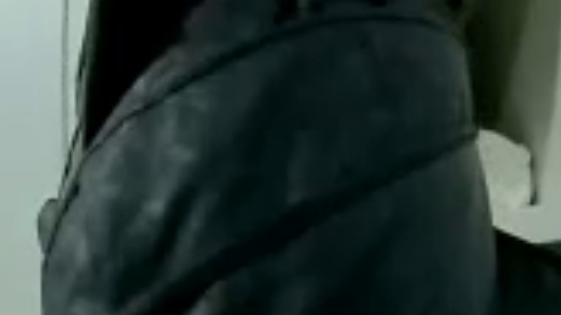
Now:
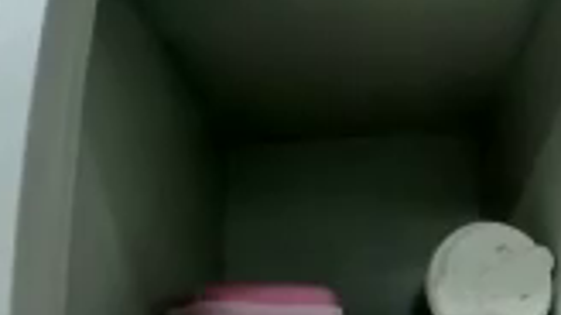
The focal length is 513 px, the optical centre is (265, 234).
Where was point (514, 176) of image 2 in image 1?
[496, 83]
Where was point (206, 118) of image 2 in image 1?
hidden
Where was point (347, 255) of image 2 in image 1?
hidden
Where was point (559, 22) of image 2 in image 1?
out of view
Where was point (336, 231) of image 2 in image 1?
hidden
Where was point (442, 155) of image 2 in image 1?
hidden
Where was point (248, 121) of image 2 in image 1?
hidden
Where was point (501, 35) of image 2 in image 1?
out of view
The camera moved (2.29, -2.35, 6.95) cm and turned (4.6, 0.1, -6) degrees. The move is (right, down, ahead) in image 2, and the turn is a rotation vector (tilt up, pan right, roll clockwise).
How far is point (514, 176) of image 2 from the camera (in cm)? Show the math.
In image 1: (496, 83)
Lens distortion: too large to triangulate
Depth ≈ 41.7 cm
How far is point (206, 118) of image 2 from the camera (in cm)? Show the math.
In image 1: hidden, so can't triangulate
Depth ≈ 50.3 cm
